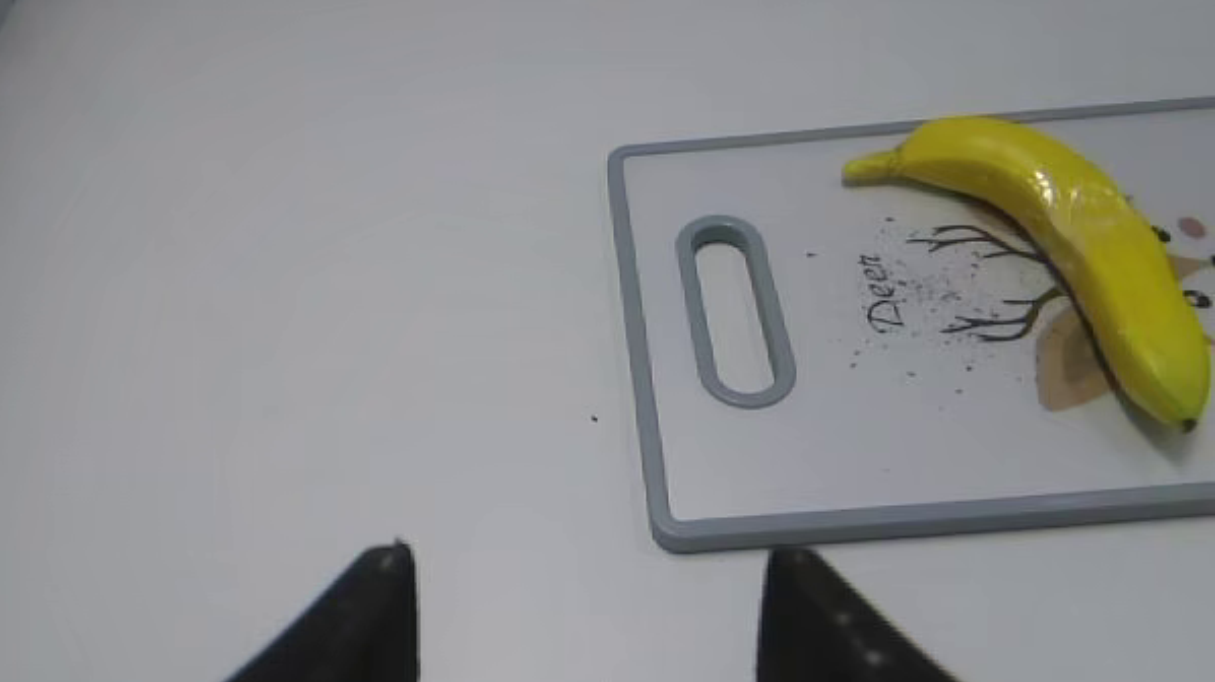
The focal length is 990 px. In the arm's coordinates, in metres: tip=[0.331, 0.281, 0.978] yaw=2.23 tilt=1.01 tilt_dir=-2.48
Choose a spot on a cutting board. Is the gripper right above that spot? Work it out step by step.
Cutting board: at (890, 512)
Where the gripper would land: below the picture
Gap right in the picture ≈ 0.114 m
Gap up in the picture ≈ 0.134 m
Picture right, in the arm's axes = (cos(yaw), sin(yaw)) = (cos(2.23), sin(2.23)) = (-0.612, 0.790)
Picture up, in the arm's axes = (-sin(yaw), cos(yaw)) = (-0.790, -0.612)
Move = gap right × picture right + gap up × picture up = 0.114 × (-0.612, 0.790) + 0.134 × (-0.790, -0.612) = (-0.176, 0.008) m
Goal = tip + move = (0.331, 0.281) + (-0.176, 0.008) = (0.155, 0.289) m
Distance to move = √((-0.176)² + 0.008²) = 0.176 m
Lined up (within 0.02 m)? 0.176 ≥ 0.02, so no
